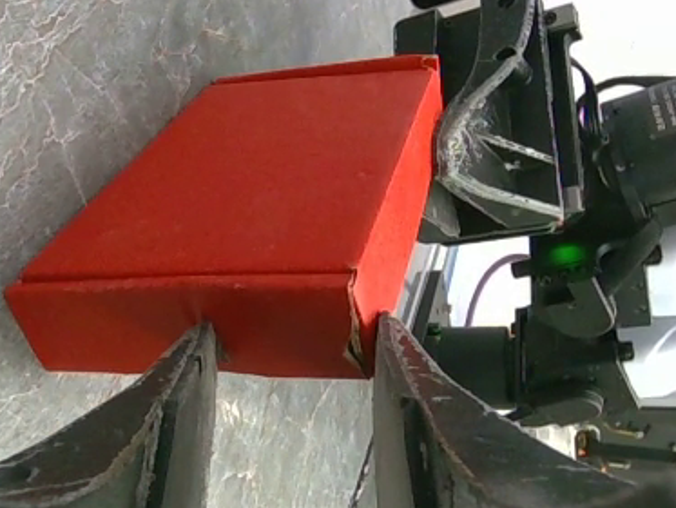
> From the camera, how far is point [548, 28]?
Somewhere near 30 cm.
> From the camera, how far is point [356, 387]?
Somewhere near 40 cm.
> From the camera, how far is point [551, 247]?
Somewhere near 40 cm.
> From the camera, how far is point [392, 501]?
Somewhere near 11 cm.
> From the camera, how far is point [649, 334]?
Somewhere near 45 cm.
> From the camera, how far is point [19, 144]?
Somewhere near 16 cm.
